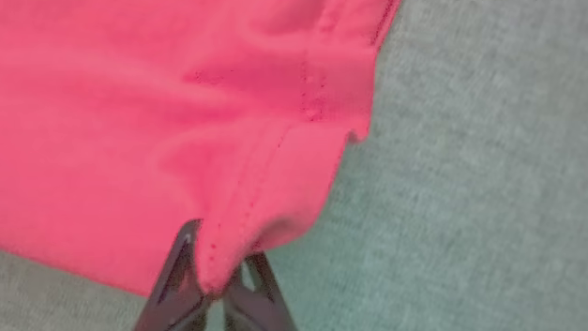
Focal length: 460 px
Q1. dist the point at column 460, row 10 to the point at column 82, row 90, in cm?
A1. 11.5

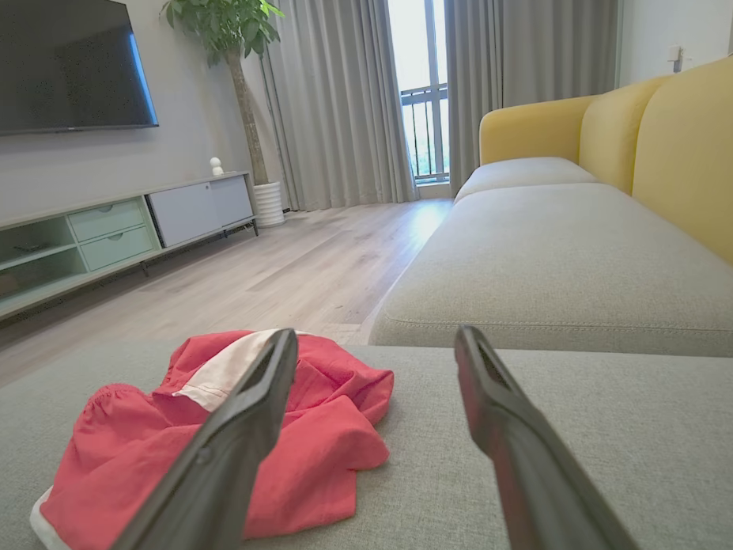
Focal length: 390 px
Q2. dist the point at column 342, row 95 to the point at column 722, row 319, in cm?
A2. 368.4

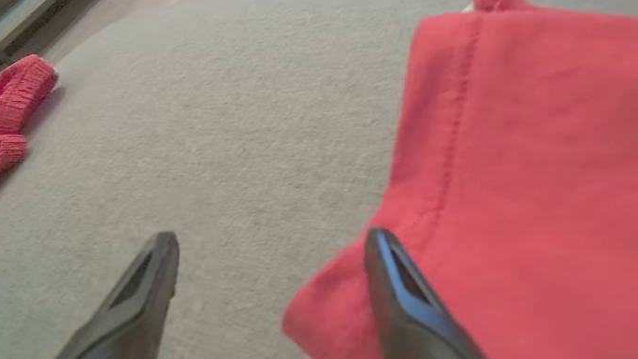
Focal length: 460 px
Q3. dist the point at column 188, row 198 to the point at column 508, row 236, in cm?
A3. 14.4

